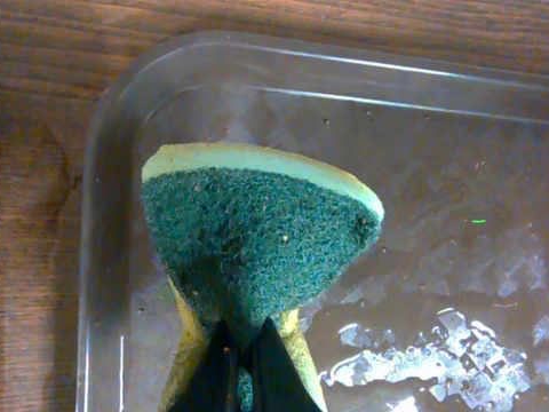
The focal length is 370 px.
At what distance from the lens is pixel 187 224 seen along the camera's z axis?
8.9cm

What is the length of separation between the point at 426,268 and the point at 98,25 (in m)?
0.169

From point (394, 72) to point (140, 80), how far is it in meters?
0.101

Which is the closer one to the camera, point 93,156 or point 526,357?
point 93,156

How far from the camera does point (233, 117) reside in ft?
0.481

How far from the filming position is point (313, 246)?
0.308ft

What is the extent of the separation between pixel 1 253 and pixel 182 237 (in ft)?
0.295

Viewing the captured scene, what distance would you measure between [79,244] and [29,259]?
19mm

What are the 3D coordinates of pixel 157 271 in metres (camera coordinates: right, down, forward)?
(-0.047, 0.026, 0.145)

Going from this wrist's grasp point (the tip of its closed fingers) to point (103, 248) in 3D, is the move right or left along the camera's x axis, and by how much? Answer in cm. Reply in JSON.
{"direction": "left", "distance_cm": 5.8}

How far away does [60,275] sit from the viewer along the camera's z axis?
13.7 centimetres

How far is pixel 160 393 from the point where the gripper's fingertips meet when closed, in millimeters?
79

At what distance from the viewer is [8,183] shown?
130 mm

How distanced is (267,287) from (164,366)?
3.30 inches

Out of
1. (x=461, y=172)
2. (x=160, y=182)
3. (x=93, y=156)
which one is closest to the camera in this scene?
(x=160, y=182)

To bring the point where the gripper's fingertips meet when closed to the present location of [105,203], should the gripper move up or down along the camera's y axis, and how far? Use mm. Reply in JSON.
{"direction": "up", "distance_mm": 35}

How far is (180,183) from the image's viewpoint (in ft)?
0.288

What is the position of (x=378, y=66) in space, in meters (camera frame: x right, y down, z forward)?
(0.041, -0.056, 0.152)

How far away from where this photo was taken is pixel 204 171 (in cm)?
8.7

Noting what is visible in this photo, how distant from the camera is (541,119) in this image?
0.595 ft

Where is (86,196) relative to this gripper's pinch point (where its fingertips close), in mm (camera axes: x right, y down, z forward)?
(-63, -38, 39)

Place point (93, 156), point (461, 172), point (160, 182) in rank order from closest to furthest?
point (160, 182)
point (93, 156)
point (461, 172)

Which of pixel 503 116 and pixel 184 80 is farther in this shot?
pixel 503 116

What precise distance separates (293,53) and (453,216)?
4.06 inches

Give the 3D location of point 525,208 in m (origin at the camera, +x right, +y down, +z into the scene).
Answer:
(0.119, 0.001, 0.184)

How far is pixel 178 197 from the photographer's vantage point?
8.8 centimetres

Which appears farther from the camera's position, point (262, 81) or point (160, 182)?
point (262, 81)
